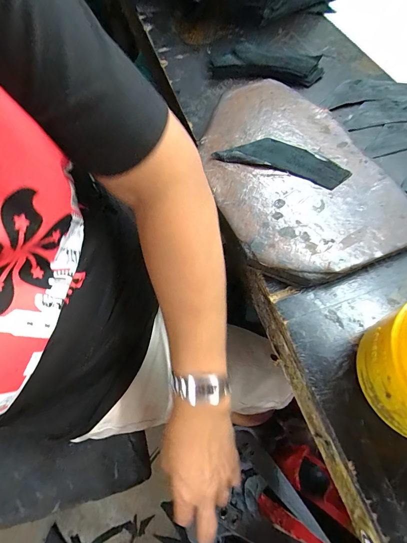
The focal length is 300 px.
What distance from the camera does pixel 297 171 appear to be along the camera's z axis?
0.315m

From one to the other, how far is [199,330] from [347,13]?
709 mm

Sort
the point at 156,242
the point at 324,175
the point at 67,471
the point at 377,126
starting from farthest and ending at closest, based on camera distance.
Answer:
the point at 67,471 → the point at 377,126 → the point at 324,175 → the point at 156,242

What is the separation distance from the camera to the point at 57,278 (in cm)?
22.1

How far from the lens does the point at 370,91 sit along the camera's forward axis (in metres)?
0.376

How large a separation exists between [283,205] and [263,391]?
0.295 m

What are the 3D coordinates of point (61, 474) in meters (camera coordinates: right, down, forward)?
(-0.195, 0.277, 0.416)

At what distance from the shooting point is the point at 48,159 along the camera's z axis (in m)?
0.184

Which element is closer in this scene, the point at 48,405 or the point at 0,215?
the point at 0,215

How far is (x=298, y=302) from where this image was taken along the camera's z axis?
27.3cm

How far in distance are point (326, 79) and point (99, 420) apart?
0.516m

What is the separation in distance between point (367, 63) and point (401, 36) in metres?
0.472

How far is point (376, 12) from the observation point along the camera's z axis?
59.5 centimetres

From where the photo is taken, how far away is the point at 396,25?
662 mm

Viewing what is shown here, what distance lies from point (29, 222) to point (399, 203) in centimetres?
31.1

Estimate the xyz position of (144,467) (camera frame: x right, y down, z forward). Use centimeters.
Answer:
(-8.3, 27.8, 43.0)

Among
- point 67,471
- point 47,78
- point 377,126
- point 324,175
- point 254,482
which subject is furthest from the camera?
point 254,482

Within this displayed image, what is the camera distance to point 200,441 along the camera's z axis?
0.926ft

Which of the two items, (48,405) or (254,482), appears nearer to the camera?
(48,405)

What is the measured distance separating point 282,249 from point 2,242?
0.703 feet

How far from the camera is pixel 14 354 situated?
18.6 centimetres

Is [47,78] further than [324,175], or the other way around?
[324,175]

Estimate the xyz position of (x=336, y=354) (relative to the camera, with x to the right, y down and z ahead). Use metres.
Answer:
(0.110, 0.069, 0.251)
